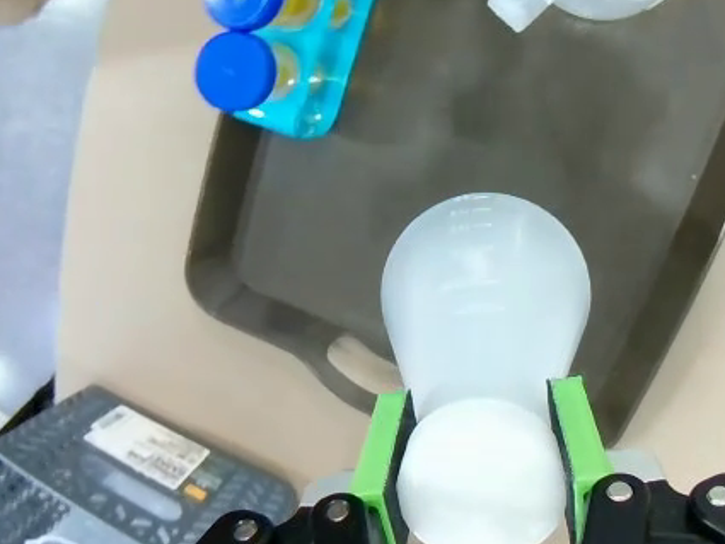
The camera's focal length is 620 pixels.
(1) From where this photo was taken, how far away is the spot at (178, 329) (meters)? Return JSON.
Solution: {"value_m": 0.436}
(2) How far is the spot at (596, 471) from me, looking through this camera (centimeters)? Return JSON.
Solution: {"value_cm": 10.9}
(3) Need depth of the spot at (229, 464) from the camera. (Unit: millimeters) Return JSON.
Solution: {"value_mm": 441}
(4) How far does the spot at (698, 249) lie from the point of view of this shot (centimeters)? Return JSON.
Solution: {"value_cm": 30.1}
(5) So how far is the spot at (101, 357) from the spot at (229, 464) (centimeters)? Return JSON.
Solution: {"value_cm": 13.6}
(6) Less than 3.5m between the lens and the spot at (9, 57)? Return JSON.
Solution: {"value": true}
